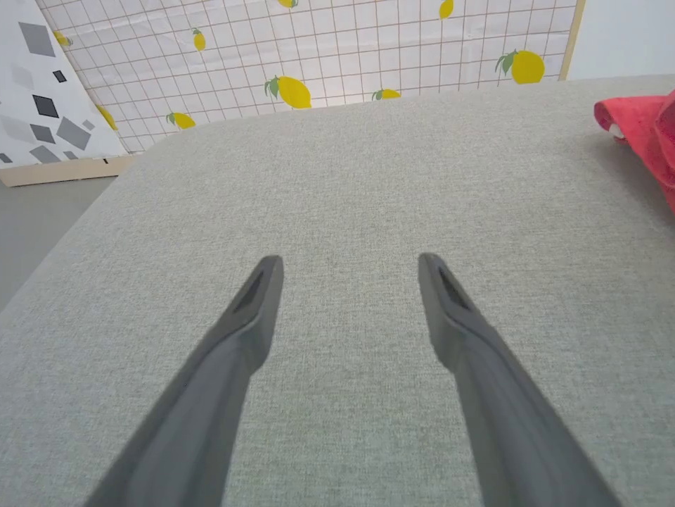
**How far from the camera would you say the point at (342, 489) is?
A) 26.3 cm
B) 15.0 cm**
B) 15.0 cm

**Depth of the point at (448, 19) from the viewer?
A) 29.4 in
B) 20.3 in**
A) 29.4 in

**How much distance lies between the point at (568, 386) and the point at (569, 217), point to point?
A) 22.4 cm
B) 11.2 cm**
B) 11.2 cm

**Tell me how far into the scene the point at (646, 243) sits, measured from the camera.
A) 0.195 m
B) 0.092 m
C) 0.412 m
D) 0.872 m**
A) 0.195 m

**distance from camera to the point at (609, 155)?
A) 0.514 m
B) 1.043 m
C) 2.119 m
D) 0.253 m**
D) 0.253 m

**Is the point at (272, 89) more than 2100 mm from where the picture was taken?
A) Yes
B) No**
B) No

